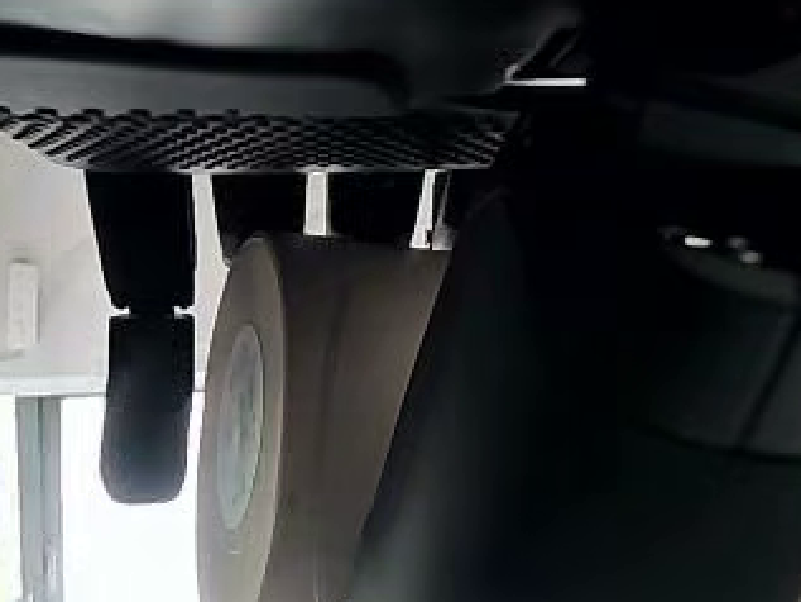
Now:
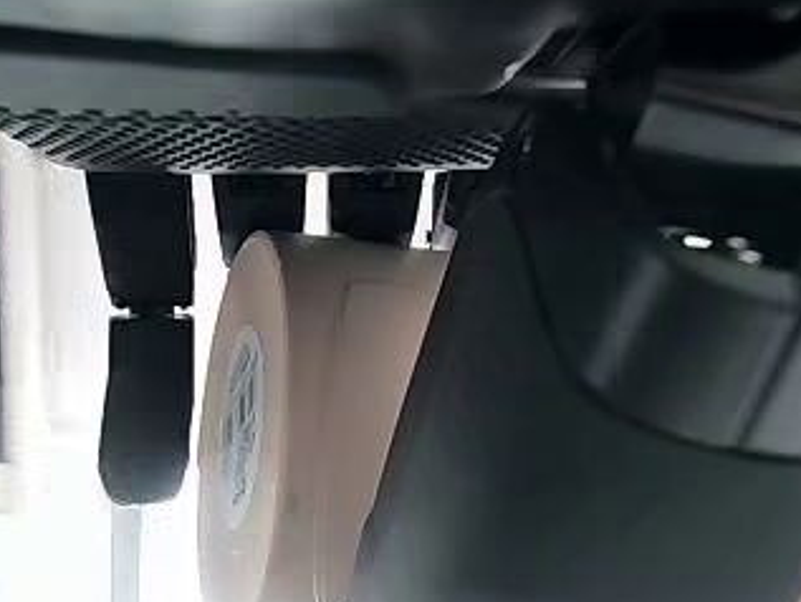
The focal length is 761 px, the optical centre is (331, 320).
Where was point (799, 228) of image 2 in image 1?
on the gripper
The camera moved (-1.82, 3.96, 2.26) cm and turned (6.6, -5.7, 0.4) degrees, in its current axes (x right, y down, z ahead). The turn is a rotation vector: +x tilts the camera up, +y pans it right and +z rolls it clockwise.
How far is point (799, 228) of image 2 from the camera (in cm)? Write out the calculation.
In image 1: it moves with the camera, so can't triangulate
Depth ~ 6.4 cm
